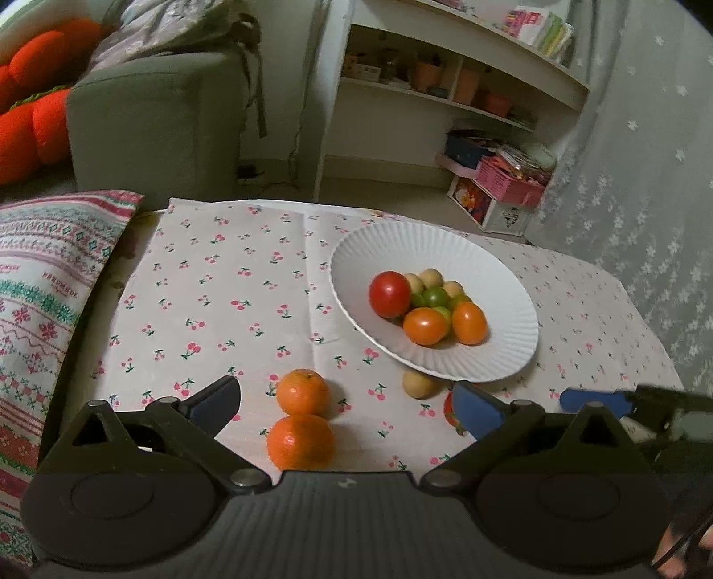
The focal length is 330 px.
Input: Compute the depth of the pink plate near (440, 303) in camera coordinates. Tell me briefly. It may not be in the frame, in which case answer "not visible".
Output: not visible
Input: Find the distance between the white ribbed plate near (504, 365) and the point at (406, 332). Tell me briefly. It may not be in the frame, in which case answer "not visible".
Output: They're about 3.5 inches apart.
Input: does the point at (368, 217) sit closer to the lens than the grey sofa does
It may not be in the frame, in which case answer "not visible".
Output: no
Input: How much more distant than the point at (164, 429) is the point at (148, 147)? Tell me briefly.
Output: 9.6 inches, approximately.
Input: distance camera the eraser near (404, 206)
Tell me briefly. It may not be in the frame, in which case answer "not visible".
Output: not visible
Input: How far are the cherry-print cloth near (223, 290) and the point at (245, 447) from each other? Tell me briefly. It may not be in the frame, in which case answer "not visible".
Output: I get 6.2 inches.
